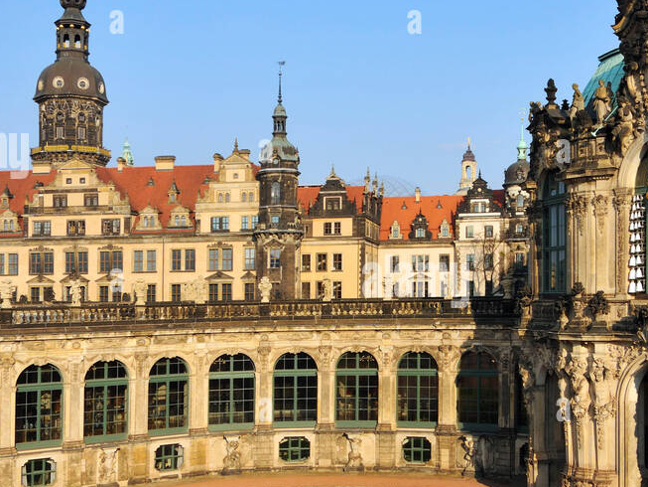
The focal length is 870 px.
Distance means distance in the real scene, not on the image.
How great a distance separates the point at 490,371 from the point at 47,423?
24.6m

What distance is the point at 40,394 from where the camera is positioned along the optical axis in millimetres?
47334

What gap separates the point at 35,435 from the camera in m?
47.0

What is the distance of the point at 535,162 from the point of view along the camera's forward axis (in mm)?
42204

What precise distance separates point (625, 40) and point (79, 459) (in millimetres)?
34378

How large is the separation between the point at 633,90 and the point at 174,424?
31.3 metres

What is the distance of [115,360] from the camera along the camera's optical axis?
49325 millimetres

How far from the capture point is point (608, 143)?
115ft

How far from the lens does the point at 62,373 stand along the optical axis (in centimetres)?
4793

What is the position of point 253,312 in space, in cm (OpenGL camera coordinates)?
(-411, -412, -5219)

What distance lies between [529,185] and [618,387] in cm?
1261

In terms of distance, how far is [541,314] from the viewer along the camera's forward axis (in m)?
39.9

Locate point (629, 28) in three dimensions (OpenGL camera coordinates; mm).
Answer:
(12322, 8648, -35092)

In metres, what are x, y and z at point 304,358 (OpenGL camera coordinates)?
(-1.17, -6.90, -52.46)

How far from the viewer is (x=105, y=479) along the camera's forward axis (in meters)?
48.2

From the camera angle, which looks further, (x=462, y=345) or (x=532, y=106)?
(x=462, y=345)

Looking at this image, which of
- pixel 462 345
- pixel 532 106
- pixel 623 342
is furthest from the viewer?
pixel 462 345

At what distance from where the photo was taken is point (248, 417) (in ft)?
170

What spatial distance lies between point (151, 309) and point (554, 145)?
978 inches

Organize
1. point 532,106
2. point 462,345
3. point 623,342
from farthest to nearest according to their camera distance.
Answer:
point 462,345 > point 532,106 > point 623,342

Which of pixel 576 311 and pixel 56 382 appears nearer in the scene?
pixel 576 311

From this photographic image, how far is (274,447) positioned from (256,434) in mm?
1322

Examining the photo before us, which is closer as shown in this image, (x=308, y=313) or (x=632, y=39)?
(x=632, y=39)
